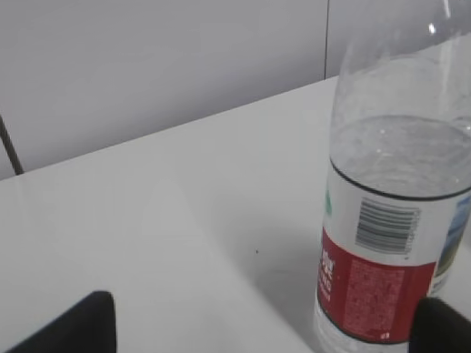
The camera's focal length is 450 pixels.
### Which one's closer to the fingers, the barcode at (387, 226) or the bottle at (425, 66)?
barcode

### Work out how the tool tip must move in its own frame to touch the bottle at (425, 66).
right by 5.7 cm, up by 5.9 cm and forward by 6.6 cm

